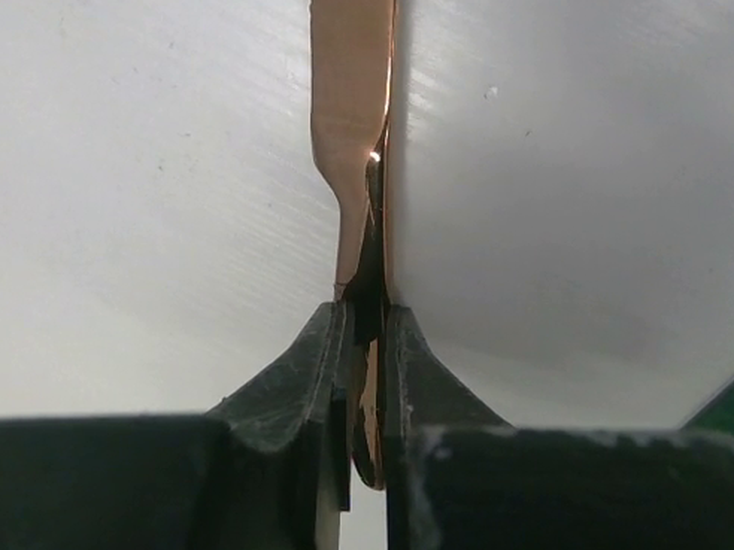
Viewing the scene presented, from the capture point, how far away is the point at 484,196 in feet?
0.41

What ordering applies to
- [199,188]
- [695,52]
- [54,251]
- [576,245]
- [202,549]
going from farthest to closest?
[54,251]
[199,188]
[576,245]
[695,52]
[202,549]

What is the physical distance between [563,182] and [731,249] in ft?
0.12

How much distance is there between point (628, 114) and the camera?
0.11 meters

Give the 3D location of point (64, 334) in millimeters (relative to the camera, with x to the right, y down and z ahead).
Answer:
(-97, 19, 194)

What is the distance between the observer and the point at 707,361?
130 millimetres

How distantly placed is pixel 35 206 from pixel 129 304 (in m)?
0.04

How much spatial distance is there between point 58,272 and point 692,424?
18.1 cm

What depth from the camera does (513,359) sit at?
14.6 cm

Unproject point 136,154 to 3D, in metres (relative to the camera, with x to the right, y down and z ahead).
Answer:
(-0.058, -0.031, 0.149)

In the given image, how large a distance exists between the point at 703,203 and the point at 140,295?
14.8 cm

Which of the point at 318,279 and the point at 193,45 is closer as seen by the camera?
the point at 193,45

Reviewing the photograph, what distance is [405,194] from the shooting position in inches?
5.21

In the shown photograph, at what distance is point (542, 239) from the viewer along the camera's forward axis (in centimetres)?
12.7

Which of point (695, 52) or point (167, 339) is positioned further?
point (167, 339)

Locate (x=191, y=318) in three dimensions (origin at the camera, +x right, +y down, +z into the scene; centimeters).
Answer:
(-5.1, 1.2, 17.3)

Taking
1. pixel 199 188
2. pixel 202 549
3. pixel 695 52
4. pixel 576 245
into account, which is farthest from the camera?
pixel 199 188

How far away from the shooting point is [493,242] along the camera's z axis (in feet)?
0.43

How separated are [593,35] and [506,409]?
9.5 cm

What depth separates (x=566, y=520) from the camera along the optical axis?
3.0cm

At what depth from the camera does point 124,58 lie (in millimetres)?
136

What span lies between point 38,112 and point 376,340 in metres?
0.11
